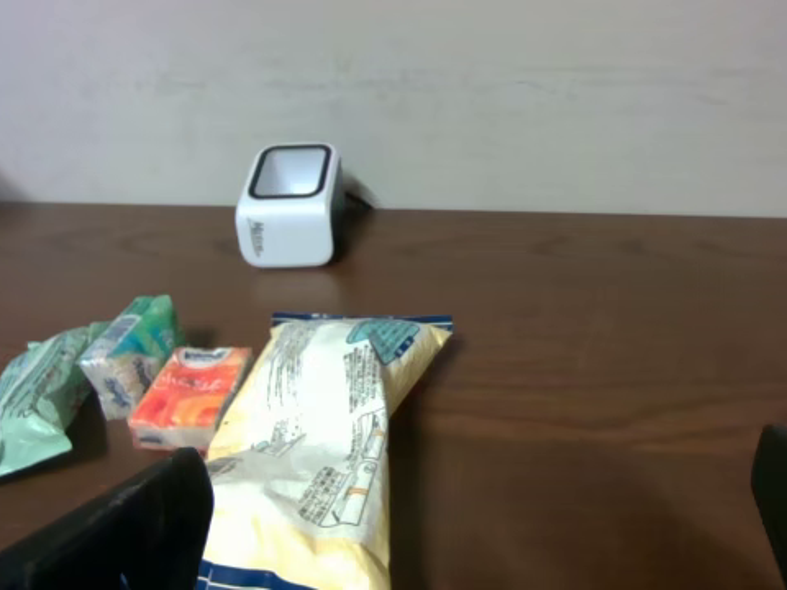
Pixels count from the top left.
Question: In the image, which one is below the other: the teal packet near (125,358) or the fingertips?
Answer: In the image, the fingertips are below the teal packet near (125,358).

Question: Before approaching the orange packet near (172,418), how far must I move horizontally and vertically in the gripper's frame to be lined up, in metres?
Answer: The alignment correction needed for the orange packet near (172,418) in the end effector's frame is 0.170 metres to the left and 0.120 metres down.

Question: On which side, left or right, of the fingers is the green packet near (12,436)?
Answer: Pretty sure it's left.

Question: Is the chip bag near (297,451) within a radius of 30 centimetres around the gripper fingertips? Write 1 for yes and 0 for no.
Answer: 1

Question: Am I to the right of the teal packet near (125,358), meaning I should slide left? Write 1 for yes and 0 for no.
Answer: 1

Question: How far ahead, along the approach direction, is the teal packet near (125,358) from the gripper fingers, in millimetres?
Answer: Estimated 204 millimetres.

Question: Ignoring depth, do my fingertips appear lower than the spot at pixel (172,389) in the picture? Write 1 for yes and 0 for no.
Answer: 1.

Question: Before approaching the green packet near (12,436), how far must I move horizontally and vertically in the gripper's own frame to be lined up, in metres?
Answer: To center the green packet near (12,436) on the tool axis, the gripper moves 0.253 metres to the left and 0.122 metres down.

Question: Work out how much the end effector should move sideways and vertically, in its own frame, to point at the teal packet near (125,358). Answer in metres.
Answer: To line the gripper up with the teal packet near (125,358) in its own frame, it should move 0.212 metres to the left and 0.099 metres down.

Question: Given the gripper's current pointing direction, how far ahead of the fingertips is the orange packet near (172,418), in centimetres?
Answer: I'd say 17.2 centimetres.

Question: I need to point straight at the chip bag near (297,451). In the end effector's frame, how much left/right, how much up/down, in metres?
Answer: The sideways and vertical offset from the gripper's axis to the chip bag near (297,451) is 0.086 metres to the left and 0.110 metres down.

